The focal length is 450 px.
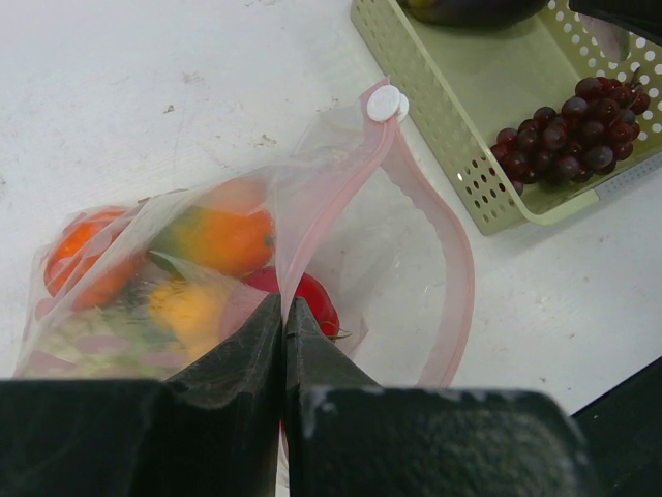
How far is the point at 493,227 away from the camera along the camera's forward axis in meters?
0.41

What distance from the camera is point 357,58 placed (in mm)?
458

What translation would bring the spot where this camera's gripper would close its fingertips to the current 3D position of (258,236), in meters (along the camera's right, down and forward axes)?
(-0.032, -0.026, 0.134)

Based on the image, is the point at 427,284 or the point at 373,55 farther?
the point at 373,55

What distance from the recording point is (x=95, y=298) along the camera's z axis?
0.879ft

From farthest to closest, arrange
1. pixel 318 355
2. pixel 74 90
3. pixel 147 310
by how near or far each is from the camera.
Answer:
pixel 74 90 → pixel 147 310 → pixel 318 355

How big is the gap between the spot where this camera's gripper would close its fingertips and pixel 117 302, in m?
0.17

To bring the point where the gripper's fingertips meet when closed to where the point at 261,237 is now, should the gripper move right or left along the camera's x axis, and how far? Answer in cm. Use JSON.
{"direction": "left", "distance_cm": 3.0}

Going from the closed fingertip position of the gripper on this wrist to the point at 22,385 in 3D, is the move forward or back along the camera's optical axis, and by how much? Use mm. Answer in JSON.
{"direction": "back", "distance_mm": 117}

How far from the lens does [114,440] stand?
30 millimetres

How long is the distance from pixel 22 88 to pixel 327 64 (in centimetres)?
29.2

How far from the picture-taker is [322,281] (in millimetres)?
399

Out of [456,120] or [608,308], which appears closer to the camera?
[456,120]

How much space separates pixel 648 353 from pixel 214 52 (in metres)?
0.50

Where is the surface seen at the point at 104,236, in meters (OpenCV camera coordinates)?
(-0.152, -0.008, 0.291)

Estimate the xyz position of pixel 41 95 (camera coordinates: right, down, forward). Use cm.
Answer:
(-27.1, -14.3, 40.0)

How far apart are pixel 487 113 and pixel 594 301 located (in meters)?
0.21

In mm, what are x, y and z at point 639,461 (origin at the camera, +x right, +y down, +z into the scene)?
(269, 186, 401)

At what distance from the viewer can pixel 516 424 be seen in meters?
0.03

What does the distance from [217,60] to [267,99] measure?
0.211ft

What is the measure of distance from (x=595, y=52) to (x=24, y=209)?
56.3 cm

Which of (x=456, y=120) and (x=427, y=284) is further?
(x=427, y=284)

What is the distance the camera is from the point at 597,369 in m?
0.42

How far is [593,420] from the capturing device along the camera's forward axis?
1.328 ft

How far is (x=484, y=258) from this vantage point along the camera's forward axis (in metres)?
0.43

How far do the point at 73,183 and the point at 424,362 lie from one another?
350mm

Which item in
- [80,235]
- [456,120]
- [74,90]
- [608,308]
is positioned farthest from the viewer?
[608,308]
